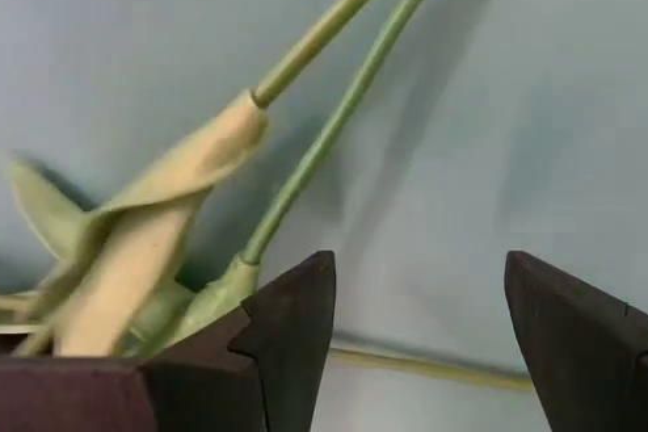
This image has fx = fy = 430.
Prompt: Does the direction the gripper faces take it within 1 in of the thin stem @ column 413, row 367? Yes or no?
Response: no

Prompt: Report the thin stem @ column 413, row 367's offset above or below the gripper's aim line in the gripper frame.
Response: down 1.9 in

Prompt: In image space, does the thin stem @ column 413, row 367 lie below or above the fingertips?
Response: below

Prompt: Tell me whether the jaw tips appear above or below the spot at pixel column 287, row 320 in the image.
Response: above

